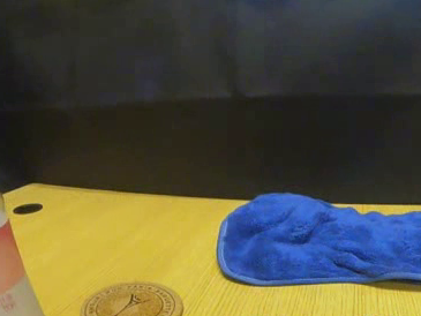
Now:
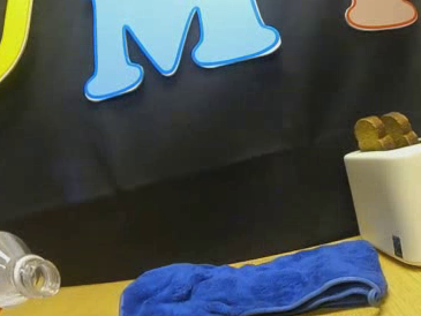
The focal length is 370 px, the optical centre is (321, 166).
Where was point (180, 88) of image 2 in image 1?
[338, 1]
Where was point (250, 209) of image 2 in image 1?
[380, 150]
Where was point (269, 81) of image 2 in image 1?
out of view
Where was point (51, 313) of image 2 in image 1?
[116, 226]
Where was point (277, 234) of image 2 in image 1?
[399, 184]
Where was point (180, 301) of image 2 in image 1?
[297, 243]
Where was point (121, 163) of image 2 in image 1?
[248, 69]
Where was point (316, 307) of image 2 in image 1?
out of view
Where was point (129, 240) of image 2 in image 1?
[231, 156]
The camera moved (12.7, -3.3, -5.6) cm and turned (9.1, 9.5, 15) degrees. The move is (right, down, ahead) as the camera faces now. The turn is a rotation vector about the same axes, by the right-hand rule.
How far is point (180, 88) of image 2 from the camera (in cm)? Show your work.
Match in image 1: (338, 1)
Lens distortion: too large to triangulate
Estimated depth ≈ 62.9 cm
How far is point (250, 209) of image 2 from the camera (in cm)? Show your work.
Match in image 1: (380, 150)
Lens distortion: too large to triangulate
Estimated depth ≈ 65.4 cm
